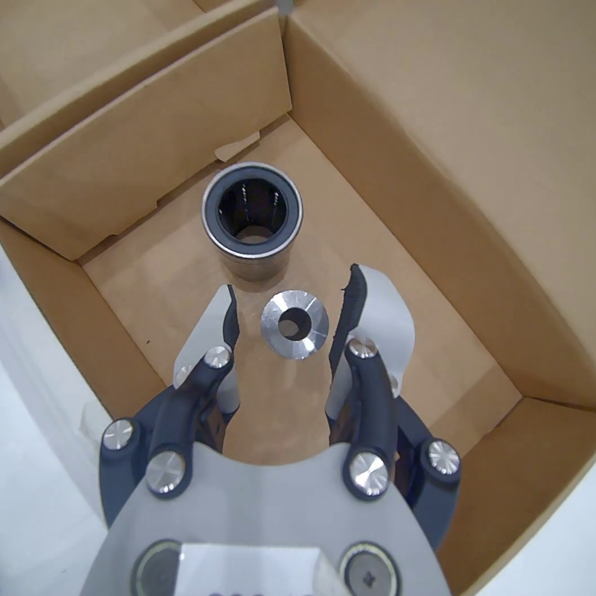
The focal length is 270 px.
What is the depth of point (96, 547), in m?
0.178
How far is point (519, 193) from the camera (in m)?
0.124
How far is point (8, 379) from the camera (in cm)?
19.1
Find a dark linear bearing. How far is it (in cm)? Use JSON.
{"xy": [251, 218], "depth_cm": 17.4}
